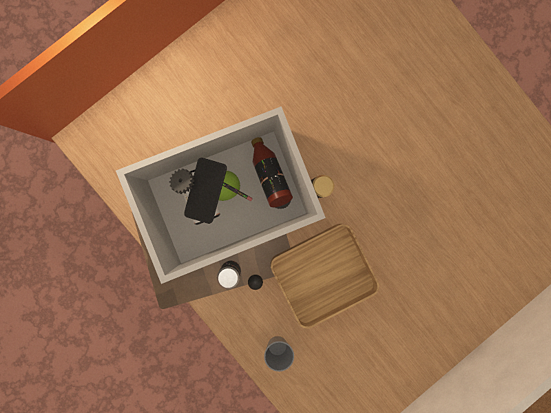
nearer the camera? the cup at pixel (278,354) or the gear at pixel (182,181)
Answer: gear
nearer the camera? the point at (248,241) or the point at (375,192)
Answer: point at (248,241)
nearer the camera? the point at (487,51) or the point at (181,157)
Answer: point at (181,157)
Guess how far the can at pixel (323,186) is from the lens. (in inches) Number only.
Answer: 42.5
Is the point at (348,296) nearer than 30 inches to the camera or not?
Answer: no
